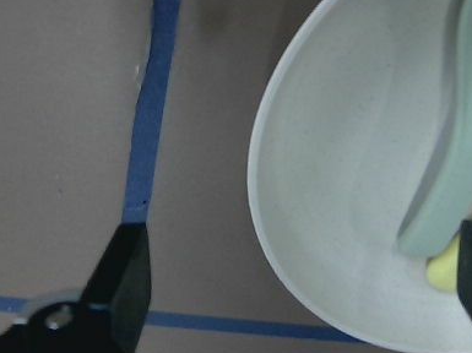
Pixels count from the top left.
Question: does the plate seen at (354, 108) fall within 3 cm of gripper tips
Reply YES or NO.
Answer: NO

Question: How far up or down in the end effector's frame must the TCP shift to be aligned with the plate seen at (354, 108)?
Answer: up: 2.4 cm

